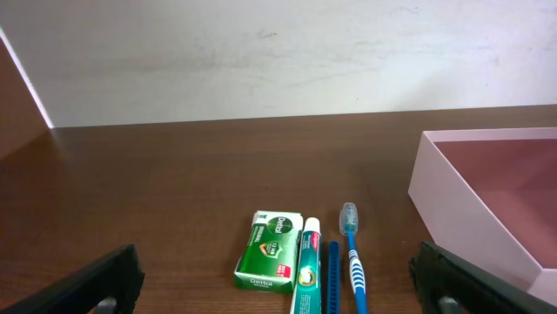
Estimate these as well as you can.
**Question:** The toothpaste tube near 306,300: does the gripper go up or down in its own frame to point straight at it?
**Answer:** Down

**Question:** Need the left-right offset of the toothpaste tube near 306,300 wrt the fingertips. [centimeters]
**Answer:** Right by 2.5 centimeters

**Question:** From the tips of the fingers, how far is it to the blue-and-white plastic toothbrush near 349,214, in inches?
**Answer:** Roughly 9.7 inches

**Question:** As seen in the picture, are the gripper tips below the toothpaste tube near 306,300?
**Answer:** No

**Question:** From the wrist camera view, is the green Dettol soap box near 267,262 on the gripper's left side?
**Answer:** Yes

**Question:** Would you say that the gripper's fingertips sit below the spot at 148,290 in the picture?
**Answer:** No

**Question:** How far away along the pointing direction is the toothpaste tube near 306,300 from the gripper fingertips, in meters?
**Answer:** Roughly 0.096 meters

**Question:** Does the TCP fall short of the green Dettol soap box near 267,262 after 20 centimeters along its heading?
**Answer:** No

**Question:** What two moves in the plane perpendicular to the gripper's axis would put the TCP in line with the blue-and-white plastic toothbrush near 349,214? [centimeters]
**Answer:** Right by 8.1 centimeters and down by 12.9 centimeters

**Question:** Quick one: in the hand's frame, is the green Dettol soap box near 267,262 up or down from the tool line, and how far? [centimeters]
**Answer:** Down by 13.4 centimeters

